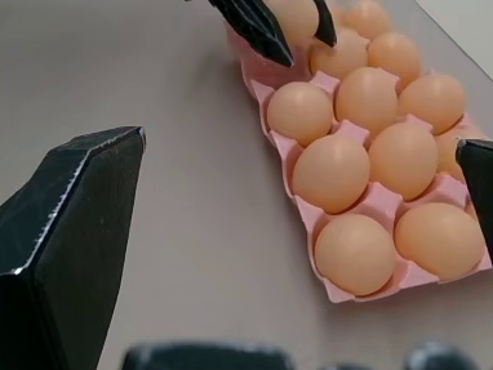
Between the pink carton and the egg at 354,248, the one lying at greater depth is the pink carton.
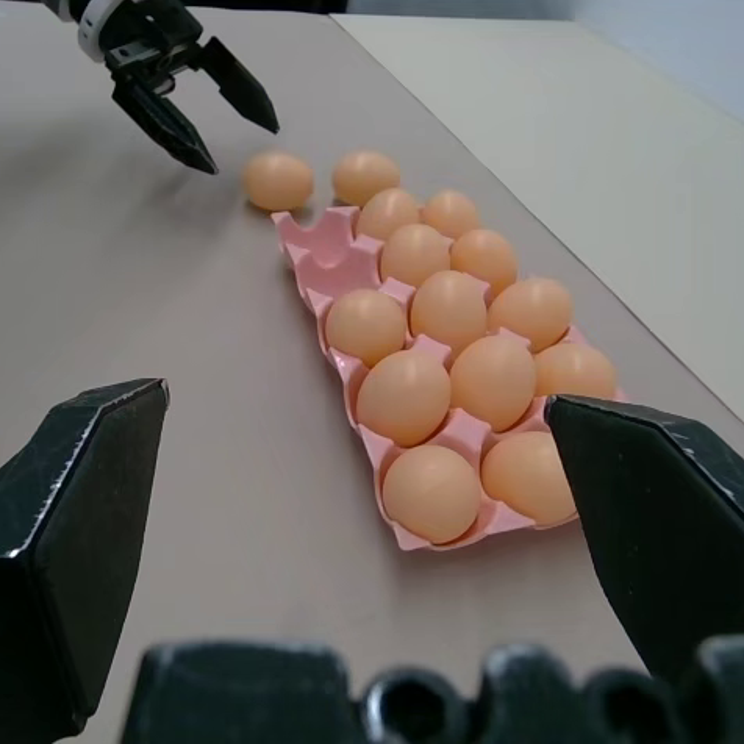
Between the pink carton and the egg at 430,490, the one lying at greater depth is the pink carton.
